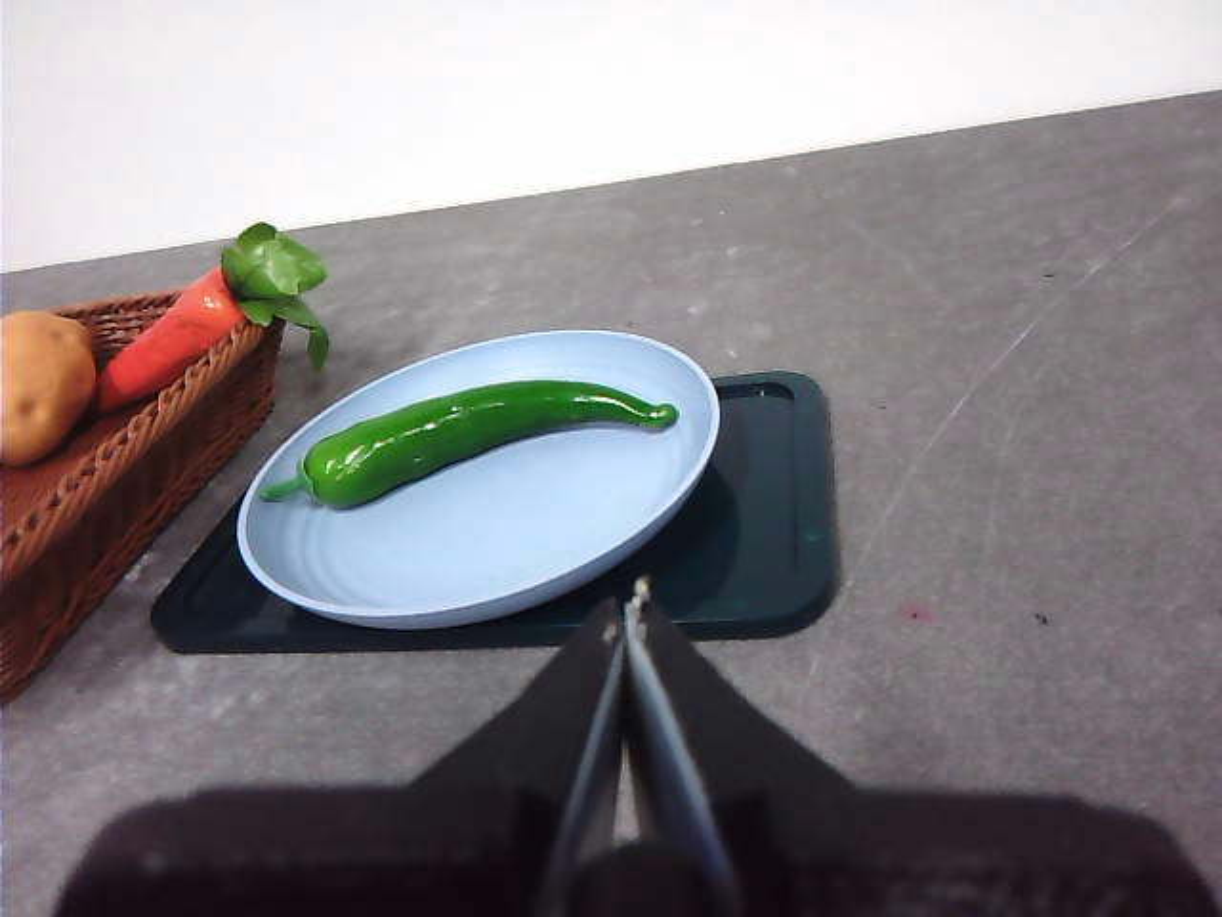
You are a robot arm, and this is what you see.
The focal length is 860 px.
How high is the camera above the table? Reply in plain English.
The camera is 21.3 cm above the table.
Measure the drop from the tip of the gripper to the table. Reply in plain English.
The fingertips are 12.1 cm off the table.
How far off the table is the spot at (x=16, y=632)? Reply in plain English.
The spot at (x=16, y=632) is 3.1 cm above the table.
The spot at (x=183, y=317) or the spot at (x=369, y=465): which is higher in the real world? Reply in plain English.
The one that's higher is the spot at (x=183, y=317).
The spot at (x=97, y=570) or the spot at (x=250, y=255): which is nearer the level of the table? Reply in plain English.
Of the spot at (x=97, y=570) and the spot at (x=250, y=255), the spot at (x=97, y=570) is lower.
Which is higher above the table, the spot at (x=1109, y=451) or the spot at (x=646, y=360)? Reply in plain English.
The one that's higher is the spot at (x=646, y=360).
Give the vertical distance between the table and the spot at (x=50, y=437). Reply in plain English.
Measured up from the table, the spot at (x=50, y=437) is at 2.9 cm.
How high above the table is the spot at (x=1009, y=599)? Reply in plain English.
Relative to the table, the height of the spot at (x=1009, y=599) is 0.0 cm.
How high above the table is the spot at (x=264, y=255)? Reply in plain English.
Relative to the table, the height of the spot at (x=264, y=255) is 8.6 cm.
